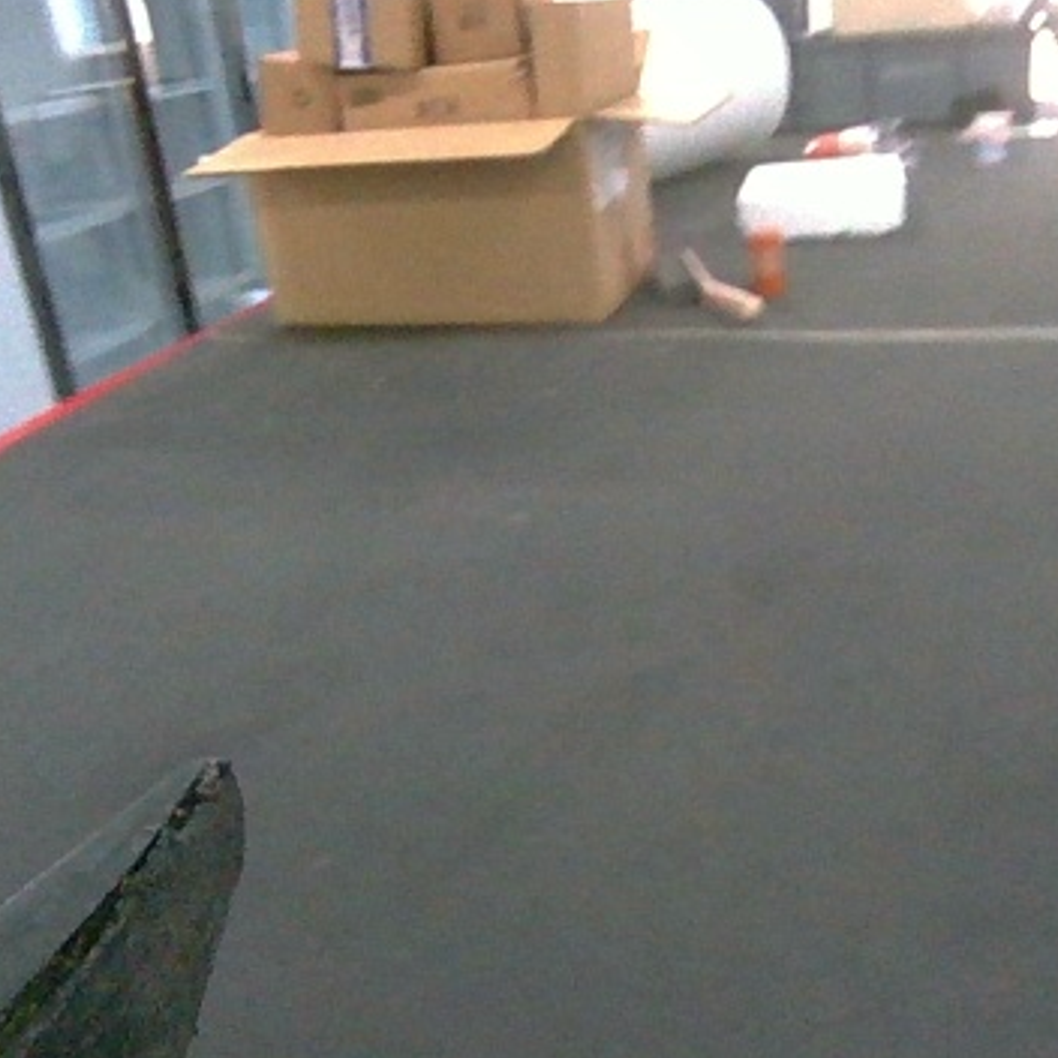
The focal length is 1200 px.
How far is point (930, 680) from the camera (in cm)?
70.3
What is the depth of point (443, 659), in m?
0.77
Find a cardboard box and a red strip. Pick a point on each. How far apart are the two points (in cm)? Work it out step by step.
Cardboard box: at (353, 28), depth ≈ 139.0 cm
Red strip: at (52, 416), depth ≈ 130.8 cm
Difference across the image ≈ 55.4 cm
Depth difference = 139.0 - 130.8 = 8.2 cm
Total distance = √(difference across the image² + depth difference²) = √(55.4² + 8.2²) = 56.0 cm
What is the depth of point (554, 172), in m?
1.43
